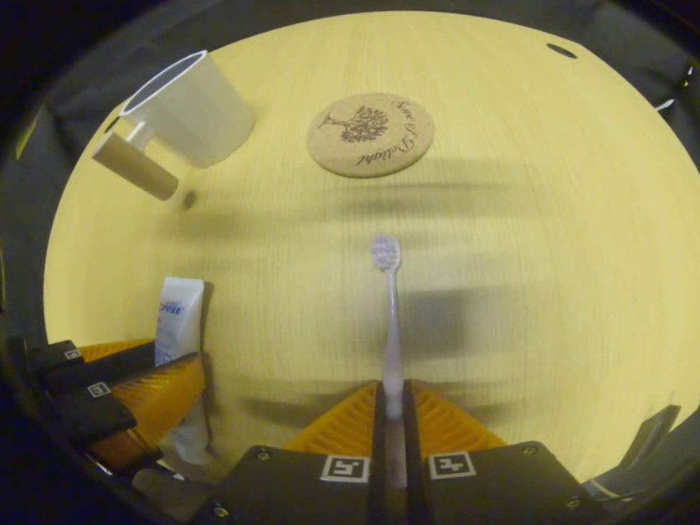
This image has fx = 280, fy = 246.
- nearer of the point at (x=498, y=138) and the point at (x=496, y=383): The point at (x=496, y=383).
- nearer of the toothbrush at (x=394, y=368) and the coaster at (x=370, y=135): The toothbrush.
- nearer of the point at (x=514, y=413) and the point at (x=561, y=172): The point at (x=514, y=413).
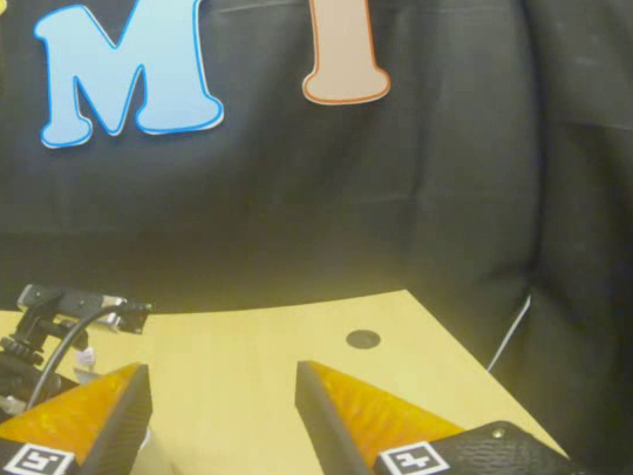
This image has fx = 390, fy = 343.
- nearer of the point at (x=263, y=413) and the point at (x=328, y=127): The point at (x=263, y=413).
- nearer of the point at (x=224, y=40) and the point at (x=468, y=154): The point at (x=224, y=40).
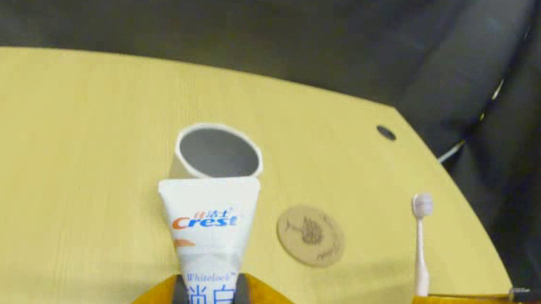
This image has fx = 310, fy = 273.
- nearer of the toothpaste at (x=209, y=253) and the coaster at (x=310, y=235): The toothpaste.
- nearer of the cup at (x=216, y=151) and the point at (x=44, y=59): The cup at (x=216, y=151).
